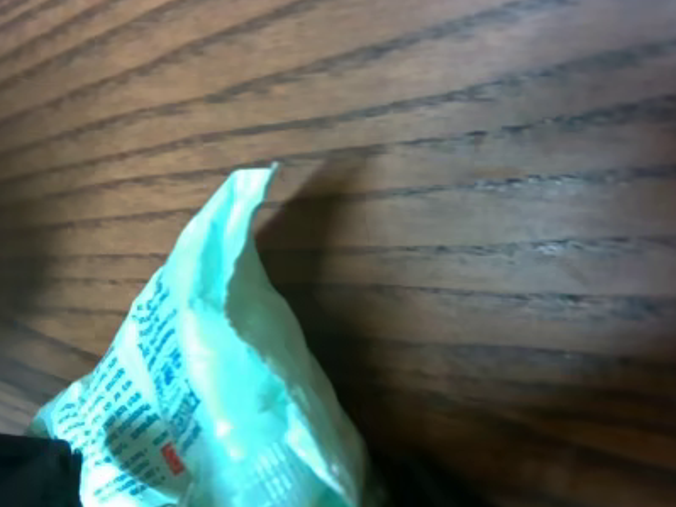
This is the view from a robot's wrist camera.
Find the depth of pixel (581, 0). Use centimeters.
7.8
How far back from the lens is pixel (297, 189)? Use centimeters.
10.0
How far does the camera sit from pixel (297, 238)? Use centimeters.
10.2
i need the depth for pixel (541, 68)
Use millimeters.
81
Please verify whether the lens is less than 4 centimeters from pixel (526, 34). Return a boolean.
False
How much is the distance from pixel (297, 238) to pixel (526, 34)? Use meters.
0.048
